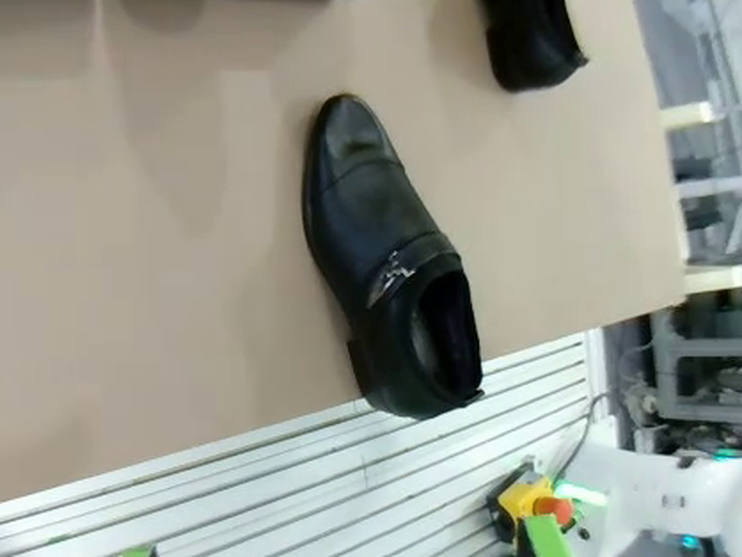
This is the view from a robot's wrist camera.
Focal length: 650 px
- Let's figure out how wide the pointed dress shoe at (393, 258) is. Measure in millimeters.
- ~104 mm.
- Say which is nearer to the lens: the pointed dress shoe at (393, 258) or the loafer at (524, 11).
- The pointed dress shoe.
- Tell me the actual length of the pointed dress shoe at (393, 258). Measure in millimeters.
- ~269 mm.
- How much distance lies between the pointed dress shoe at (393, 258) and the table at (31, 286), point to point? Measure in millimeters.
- ~261 mm.
